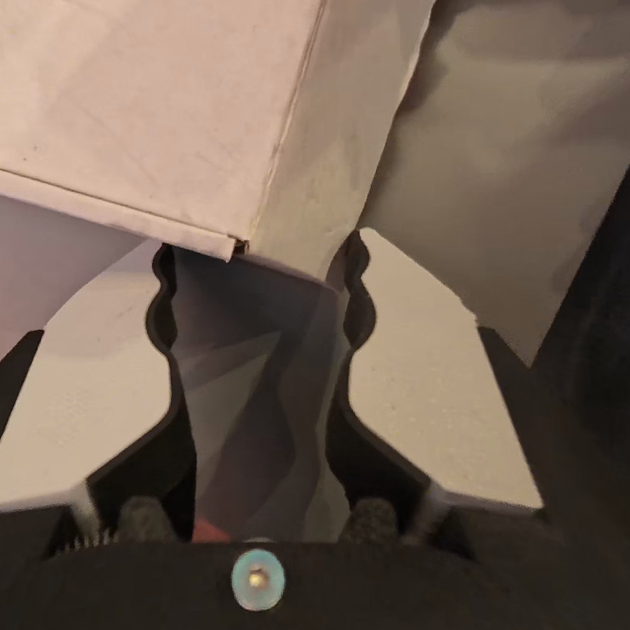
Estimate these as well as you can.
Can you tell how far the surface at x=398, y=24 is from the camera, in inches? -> 4.9 in
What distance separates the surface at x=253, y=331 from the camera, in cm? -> 15.2 cm
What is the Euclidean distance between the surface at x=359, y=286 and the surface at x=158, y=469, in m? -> 0.057 m
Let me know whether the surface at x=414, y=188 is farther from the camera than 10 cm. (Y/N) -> Y
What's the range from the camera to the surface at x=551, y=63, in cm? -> 16.0 cm
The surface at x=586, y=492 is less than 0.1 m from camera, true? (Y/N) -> Y
